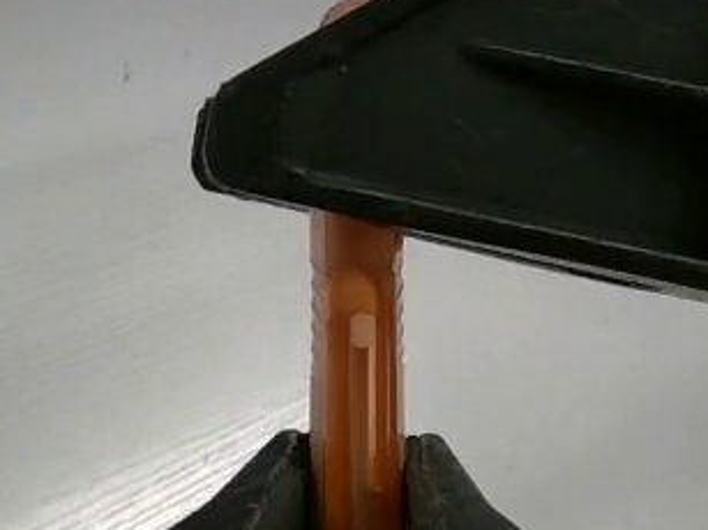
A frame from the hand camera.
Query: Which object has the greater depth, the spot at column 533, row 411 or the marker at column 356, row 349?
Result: the spot at column 533, row 411
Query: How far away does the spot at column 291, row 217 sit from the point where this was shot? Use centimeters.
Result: 50.1 cm
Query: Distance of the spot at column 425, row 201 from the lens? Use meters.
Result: 0.110 m
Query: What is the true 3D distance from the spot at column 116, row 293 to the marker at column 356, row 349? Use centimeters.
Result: 33.6 cm
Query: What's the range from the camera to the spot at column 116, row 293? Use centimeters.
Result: 44.1 cm
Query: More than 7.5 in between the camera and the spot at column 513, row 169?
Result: no
